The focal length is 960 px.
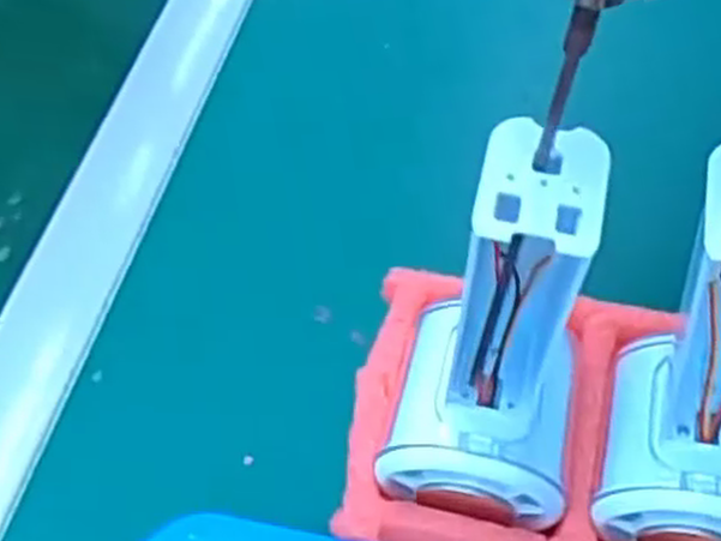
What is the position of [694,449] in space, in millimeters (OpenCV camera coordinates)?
(92, 49, 262)

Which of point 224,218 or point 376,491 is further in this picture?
point 224,218

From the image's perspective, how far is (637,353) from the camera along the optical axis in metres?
0.293

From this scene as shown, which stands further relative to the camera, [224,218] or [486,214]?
[224,218]

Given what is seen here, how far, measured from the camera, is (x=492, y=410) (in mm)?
271

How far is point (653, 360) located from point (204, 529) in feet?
0.482

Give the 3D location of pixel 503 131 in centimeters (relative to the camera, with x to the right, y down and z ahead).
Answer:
(3.1, -3.0, 20.4)

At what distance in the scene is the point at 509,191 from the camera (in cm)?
19.7

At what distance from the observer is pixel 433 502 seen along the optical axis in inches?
11.32

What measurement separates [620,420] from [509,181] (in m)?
0.118

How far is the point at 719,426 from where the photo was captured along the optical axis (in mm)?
264

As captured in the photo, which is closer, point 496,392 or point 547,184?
point 547,184

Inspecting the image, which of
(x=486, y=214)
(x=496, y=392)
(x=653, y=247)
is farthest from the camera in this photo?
(x=653, y=247)

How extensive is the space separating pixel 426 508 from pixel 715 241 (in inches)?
5.20

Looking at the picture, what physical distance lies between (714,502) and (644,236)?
0.187 metres

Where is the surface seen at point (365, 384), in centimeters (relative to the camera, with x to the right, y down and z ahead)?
(0.2, 3.7, 30.8)

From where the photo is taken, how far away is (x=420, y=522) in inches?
11.15

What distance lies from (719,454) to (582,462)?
0.143 feet

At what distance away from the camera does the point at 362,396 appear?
12.05 inches

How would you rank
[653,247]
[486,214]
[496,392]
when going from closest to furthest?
[486,214]
[496,392]
[653,247]

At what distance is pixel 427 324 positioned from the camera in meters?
0.302

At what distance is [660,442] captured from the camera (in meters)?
0.267
